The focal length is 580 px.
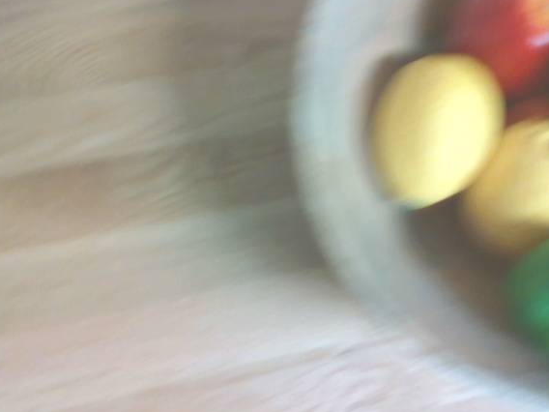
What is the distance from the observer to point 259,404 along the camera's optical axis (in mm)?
368

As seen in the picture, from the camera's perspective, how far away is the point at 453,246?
34.9 centimetres

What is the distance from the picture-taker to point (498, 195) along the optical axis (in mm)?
325

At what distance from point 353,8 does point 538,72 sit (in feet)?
0.363

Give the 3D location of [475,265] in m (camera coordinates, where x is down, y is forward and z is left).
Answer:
(0.035, 0.344, -0.118)

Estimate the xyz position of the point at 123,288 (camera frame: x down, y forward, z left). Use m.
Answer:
(0.052, 0.375, 0.096)

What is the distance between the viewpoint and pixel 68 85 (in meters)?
0.379

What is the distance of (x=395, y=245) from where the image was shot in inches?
13.15

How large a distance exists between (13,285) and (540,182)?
318 millimetres

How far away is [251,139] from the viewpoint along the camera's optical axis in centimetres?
38.0

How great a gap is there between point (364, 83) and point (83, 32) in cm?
18.3

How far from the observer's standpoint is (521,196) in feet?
1.042

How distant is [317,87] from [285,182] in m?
0.081

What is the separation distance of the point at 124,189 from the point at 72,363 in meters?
0.114

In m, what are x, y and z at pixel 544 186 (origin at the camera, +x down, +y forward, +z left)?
(-0.011, 0.312, -0.144)

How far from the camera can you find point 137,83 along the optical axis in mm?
381

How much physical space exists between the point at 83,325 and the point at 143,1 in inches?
8.32

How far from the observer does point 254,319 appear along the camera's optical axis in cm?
37.4
